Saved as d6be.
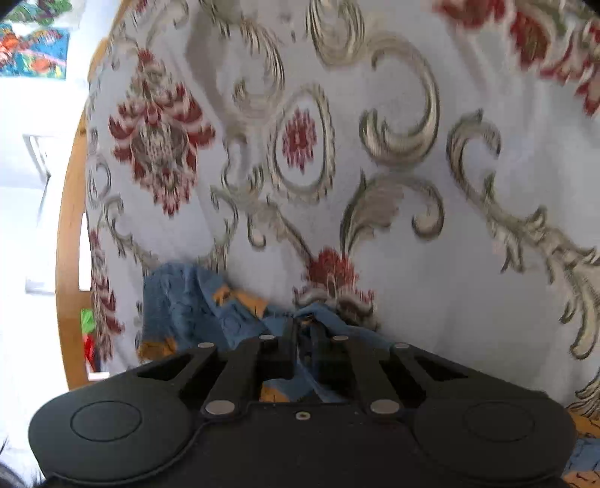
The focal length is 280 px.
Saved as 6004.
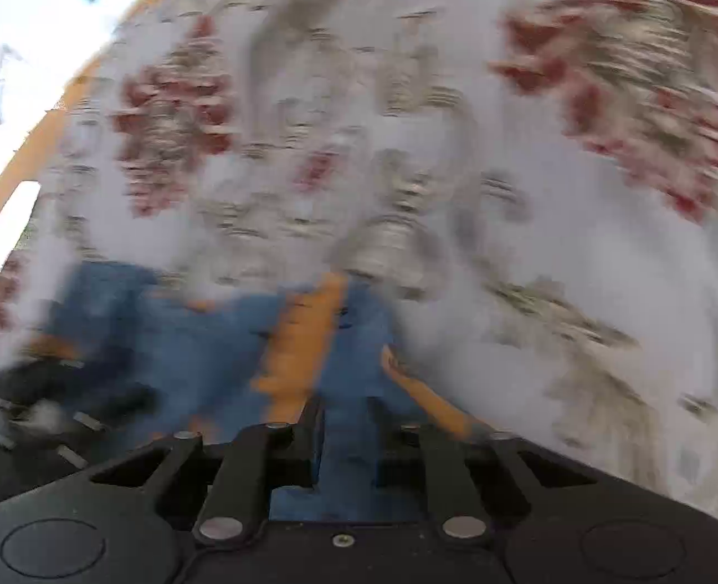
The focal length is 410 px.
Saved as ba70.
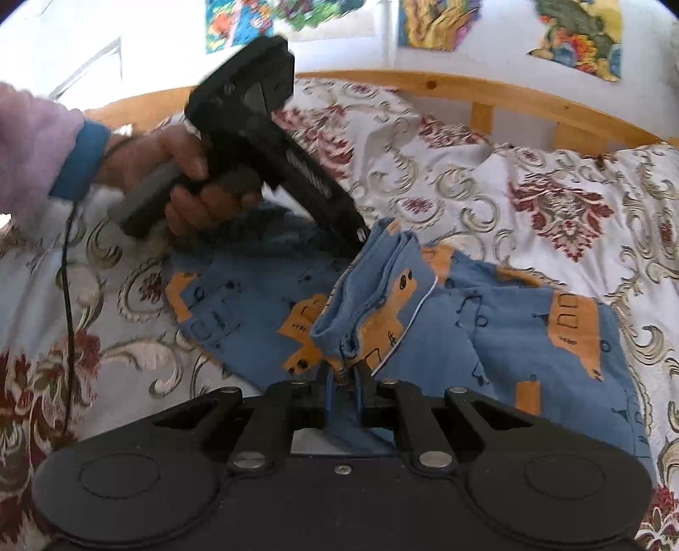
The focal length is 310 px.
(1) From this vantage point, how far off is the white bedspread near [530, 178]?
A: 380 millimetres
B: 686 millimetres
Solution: A
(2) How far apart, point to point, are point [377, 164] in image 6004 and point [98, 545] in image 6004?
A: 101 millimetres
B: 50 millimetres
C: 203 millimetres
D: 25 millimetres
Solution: C
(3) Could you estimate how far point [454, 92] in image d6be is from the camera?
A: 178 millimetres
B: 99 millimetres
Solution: B
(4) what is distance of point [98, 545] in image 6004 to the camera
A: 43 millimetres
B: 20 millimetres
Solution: A
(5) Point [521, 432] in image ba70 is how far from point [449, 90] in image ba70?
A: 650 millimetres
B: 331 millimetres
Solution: A
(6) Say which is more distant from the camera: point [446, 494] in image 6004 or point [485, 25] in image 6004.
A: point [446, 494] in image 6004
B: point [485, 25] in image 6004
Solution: B
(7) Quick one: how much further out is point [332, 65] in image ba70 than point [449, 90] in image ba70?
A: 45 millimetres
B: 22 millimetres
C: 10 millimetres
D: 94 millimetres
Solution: D
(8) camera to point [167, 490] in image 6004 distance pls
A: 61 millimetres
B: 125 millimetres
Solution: A
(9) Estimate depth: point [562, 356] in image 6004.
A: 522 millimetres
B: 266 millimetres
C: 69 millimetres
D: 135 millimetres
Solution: D
